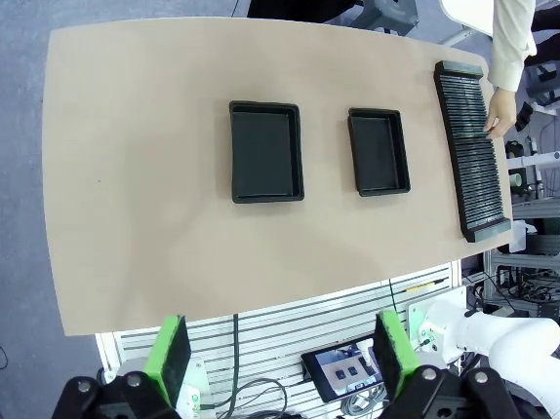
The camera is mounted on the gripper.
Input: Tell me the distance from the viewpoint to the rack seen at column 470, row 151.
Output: ~84.0 centimeters
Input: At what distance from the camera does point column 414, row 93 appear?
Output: ~80.5 centimeters
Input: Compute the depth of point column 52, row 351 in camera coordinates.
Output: ~122.9 centimeters
